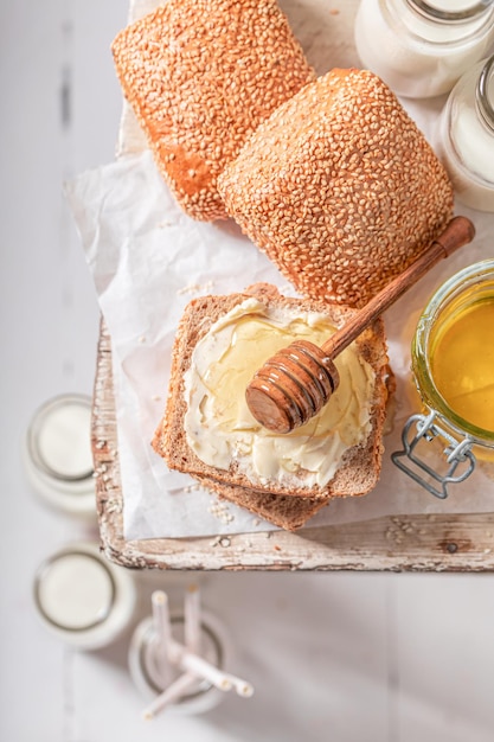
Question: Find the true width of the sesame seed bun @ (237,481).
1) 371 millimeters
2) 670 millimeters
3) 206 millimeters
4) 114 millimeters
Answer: 4) 114 millimeters

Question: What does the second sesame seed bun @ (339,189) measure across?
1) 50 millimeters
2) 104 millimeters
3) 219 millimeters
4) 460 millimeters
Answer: 2) 104 millimeters

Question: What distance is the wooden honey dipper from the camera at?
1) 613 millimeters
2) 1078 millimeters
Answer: 1) 613 millimeters

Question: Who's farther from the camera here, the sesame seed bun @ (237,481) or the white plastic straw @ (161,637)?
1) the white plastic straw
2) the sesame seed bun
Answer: 1) the white plastic straw

